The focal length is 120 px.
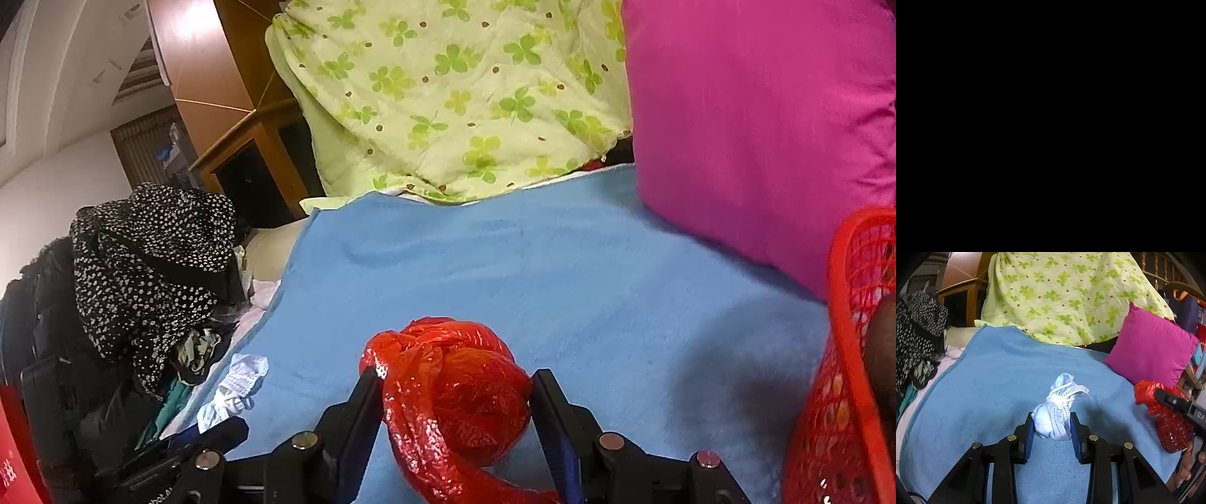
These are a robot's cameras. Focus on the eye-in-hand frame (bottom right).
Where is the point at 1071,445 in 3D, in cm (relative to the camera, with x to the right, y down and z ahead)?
(4.0, 11.6, 20.8)

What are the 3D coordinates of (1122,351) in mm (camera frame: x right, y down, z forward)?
(326, -155, 453)

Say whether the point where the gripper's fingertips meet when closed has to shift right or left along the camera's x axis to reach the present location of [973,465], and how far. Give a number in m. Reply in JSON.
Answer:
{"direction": "left", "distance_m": 0.048}

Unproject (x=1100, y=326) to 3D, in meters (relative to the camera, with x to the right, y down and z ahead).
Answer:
(0.361, -0.430, 0.746)

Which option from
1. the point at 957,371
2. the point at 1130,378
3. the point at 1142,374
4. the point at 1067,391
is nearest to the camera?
the point at 1067,391

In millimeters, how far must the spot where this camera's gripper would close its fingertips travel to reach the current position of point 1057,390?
30

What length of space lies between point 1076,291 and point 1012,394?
94.6cm

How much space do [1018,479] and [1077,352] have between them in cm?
60.9

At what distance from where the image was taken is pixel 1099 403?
308mm

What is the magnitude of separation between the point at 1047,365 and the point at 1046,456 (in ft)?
1.09

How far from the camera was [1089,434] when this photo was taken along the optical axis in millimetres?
86

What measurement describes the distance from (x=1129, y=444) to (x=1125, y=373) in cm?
49.4

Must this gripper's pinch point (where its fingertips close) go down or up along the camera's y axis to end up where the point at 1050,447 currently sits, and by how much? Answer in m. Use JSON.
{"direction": "down", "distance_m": 0.080}

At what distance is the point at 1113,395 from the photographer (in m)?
0.35

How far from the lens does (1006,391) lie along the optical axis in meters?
0.30

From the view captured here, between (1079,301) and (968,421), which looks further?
(1079,301)

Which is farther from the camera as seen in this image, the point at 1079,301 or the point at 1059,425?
the point at 1079,301

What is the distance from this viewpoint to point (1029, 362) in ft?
1.46

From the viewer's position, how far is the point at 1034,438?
211mm

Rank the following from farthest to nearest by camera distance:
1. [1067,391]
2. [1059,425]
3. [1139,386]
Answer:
[1139,386] > [1067,391] > [1059,425]

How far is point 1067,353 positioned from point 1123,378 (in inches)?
11.27

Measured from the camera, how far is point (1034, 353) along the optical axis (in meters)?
0.51

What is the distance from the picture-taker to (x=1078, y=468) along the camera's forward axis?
0.17 m

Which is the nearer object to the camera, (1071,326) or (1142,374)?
(1142,374)

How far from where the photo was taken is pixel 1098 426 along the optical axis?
24.7cm

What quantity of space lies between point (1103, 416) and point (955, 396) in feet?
1.29

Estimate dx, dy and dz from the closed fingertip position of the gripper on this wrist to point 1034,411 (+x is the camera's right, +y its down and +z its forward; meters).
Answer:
(-0.016, -0.009, -0.015)
